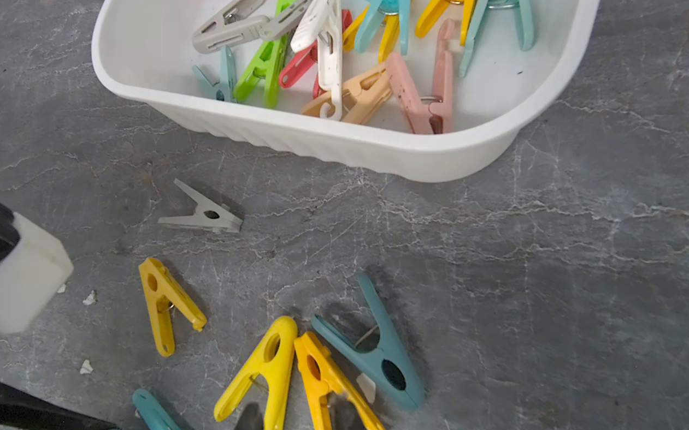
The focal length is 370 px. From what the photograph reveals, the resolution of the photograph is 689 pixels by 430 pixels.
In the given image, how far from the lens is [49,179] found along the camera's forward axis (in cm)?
26.9

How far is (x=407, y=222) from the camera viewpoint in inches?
7.80

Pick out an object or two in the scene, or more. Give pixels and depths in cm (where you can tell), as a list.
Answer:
- white storage box (327,149)
- grey clothespin (205,217): 21.2 cm

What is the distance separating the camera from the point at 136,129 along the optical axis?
0.857 ft

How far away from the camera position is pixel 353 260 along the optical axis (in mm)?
199

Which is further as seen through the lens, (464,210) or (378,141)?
(464,210)

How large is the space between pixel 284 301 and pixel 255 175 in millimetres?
75

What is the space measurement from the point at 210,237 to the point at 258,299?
50 mm

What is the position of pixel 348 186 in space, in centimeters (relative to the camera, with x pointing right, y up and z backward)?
(0.1, 1.5, -21.1)

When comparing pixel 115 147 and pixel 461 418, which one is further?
pixel 115 147

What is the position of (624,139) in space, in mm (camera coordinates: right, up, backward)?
(124, 32, -188)

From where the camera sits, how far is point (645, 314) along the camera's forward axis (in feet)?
0.55

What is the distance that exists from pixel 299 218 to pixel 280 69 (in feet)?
0.30

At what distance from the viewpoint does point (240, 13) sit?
0.839ft

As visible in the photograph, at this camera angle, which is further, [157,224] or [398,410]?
[157,224]

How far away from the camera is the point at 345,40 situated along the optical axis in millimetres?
226

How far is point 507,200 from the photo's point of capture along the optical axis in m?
0.19

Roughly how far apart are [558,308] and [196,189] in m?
0.20
